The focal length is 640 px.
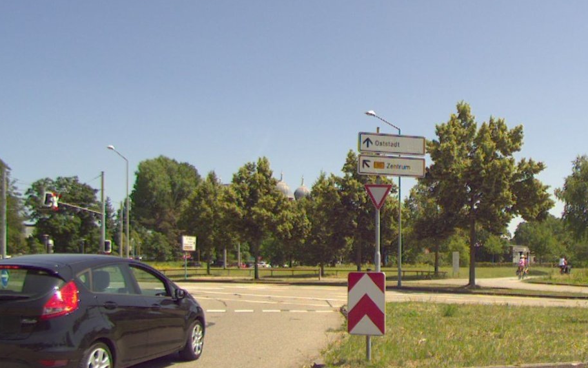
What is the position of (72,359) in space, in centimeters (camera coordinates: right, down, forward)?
(-216, 168, 649)

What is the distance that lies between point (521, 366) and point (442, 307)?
665 centimetres

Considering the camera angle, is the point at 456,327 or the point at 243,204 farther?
the point at 243,204

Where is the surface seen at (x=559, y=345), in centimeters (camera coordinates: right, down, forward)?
(374, 217, 841)

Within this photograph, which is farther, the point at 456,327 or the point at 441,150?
the point at 441,150

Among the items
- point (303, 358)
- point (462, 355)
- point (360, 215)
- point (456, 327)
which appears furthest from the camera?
point (360, 215)

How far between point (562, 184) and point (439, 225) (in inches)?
1140

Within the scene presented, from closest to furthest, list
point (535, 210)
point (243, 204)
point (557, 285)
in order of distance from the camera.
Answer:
point (557, 285)
point (535, 210)
point (243, 204)

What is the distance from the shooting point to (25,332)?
235 inches

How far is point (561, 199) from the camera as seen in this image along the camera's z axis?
58185 mm

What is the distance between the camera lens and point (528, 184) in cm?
3440

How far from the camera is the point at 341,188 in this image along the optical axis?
42.4m

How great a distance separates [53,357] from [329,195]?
3602 cm

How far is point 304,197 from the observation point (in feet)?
185

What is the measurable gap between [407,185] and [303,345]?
41.2 meters

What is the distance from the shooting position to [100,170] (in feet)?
183

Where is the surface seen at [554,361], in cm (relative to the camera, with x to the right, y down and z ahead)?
(330, 215, 757)

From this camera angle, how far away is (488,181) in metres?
32.6

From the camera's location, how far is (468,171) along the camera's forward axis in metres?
33.1

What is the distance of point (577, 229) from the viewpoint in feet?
197

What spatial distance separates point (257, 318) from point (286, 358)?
5.48 meters

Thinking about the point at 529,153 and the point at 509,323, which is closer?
the point at 509,323

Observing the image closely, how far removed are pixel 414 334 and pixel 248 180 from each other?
4294cm
